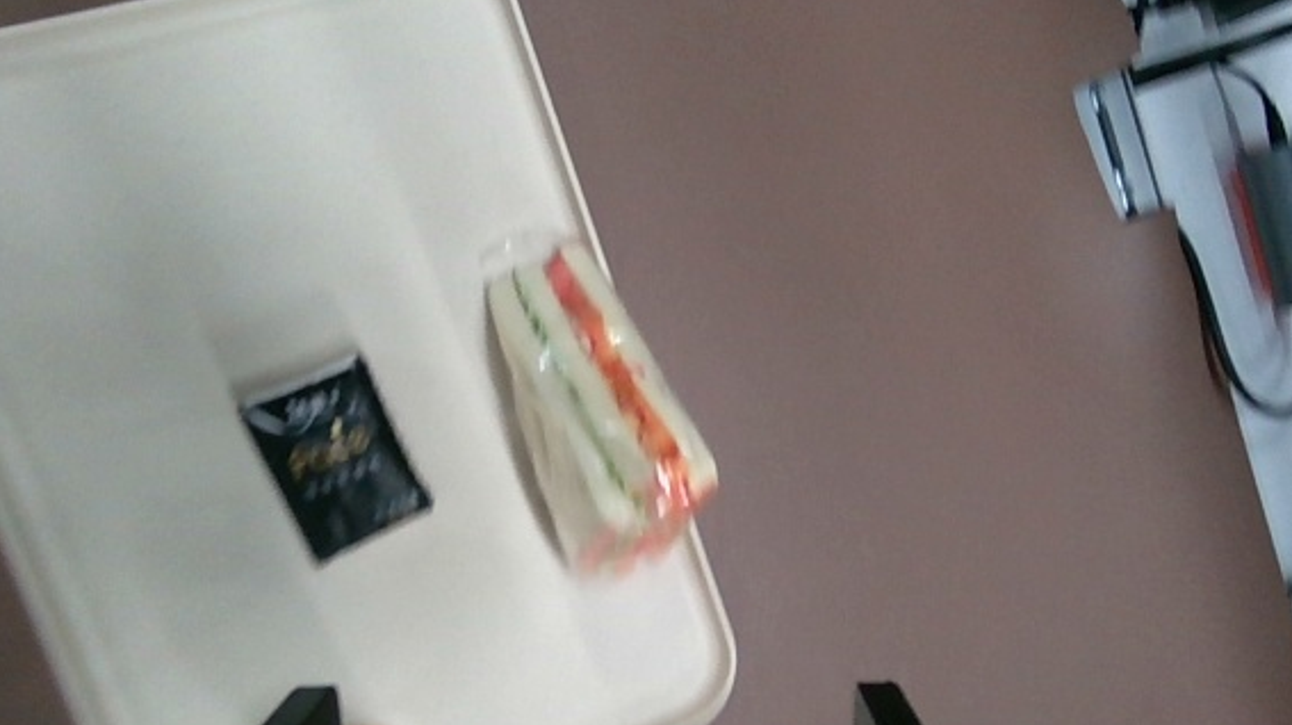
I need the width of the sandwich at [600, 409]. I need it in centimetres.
6.9 centimetres

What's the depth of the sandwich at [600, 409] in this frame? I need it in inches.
14.9 inches

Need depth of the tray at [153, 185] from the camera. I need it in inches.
14.3 inches

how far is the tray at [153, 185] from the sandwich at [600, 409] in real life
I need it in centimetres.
20.8 centimetres

